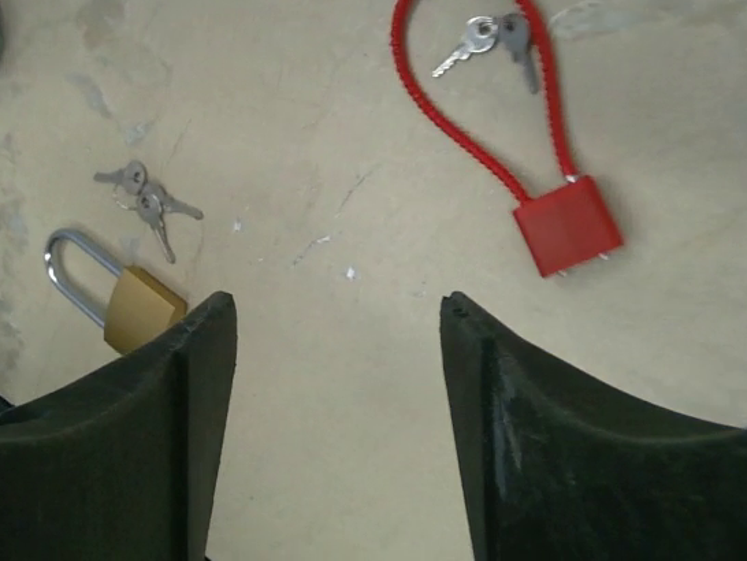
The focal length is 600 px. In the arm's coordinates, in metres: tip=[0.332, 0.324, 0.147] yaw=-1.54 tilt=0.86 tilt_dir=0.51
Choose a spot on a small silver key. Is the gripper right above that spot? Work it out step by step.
Small silver key: at (480, 34)
Where the gripper would land: (482, 234)
Gap right in the picture ≈ -0.002 m
Gap up in the picture ≈ 0.085 m
Picture right, in the arm's axes = (cos(yaw), sin(yaw)) = (cos(-1.54), sin(-1.54)) = (0.031, -1.000)
Picture up, in the arm's axes = (-sin(yaw), cos(yaw)) = (1.000, 0.031)
Move = gap right * picture right + gap up * picture up = -0.002 * (0.031, -1.000) + 0.085 * (1.000, 0.031) = (0.085, 0.005) m
New position = tip + move = (0.332, 0.324) + (0.085, 0.005) = (0.417, 0.329) m
Length of the move = sqrt(0.085^2 + 0.005^2) = 0.085 m
Lined up (within 0.02 m)? 0.085 >= 0.02, so no
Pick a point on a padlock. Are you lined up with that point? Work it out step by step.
Padlock: at (147, 307)
Where the gripper would land: (482, 234)
Gap right in the picture ≈ -0.193 m
Gap up in the picture ≈ -0.053 m
Picture right, in the arm's axes = (cos(yaw), sin(yaw)) = (cos(-1.54), sin(-1.54)) = (0.031, -1.000)
Picture up, in the arm's axes = (-sin(yaw), cos(yaw)) = (1.000, 0.031)
Move = gap right * picture right + gap up * picture up = -0.193 * (0.031, -1.000) + (-0.053) * (1.000, 0.031) = (-0.059, 0.191) m
New position = tip + move = (0.332, 0.324) + (-0.059, 0.191) = (0.273, 0.515) m
Length of the move = sqrt((-0.059)^2 + 0.191^2) = 0.200 m
Lined up (within 0.02 m)? 0.200 >= 0.02, so no
